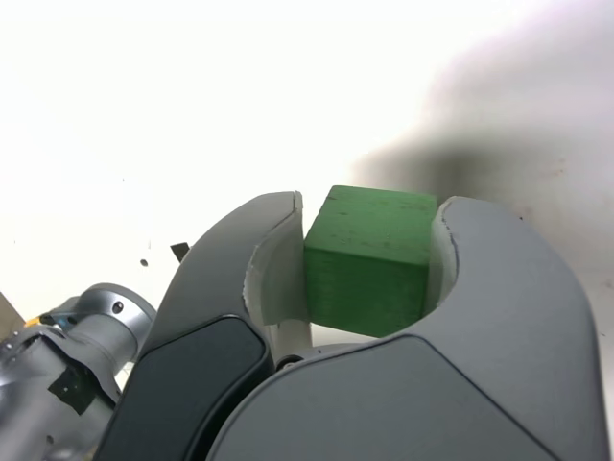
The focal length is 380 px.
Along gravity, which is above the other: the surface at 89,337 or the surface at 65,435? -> The surface at 65,435.
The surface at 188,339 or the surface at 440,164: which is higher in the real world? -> The surface at 188,339.
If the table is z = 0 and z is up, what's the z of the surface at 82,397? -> About 95 millimetres.
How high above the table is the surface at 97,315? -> About 27 millimetres.
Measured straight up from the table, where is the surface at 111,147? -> About 0 millimetres.
